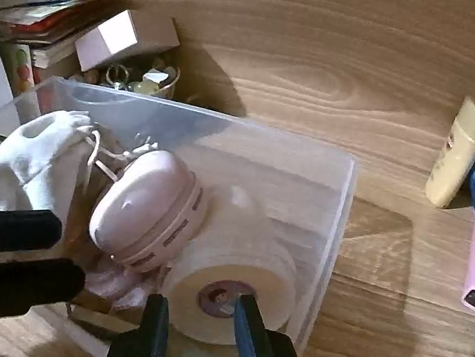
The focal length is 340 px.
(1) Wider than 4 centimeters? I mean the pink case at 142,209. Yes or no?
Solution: Yes
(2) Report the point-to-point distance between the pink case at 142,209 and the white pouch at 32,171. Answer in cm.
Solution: 5.5 centimeters
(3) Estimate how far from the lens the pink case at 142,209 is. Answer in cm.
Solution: 14.9 centimeters
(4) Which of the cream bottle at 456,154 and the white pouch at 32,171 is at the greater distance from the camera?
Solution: The cream bottle
